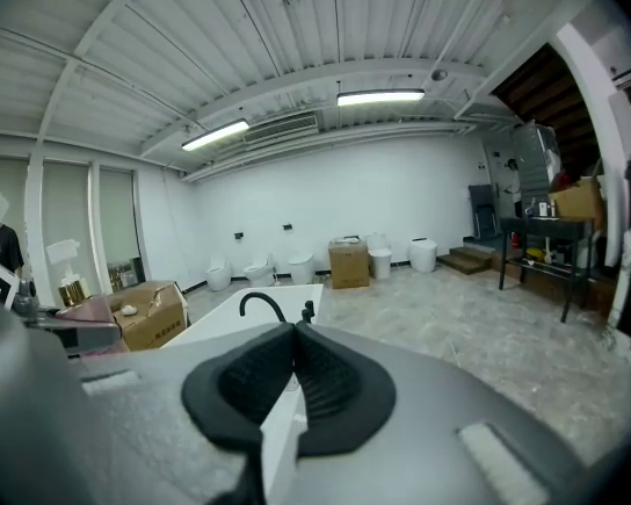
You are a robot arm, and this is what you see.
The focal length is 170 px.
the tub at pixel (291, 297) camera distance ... 141 cm.
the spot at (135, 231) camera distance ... 222 cm.
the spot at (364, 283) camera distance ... 275 cm.
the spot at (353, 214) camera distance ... 338 cm.
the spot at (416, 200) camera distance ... 320 cm.
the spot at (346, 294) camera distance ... 258 cm.
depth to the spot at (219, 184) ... 352 cm.
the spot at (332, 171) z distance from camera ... 327 cm.
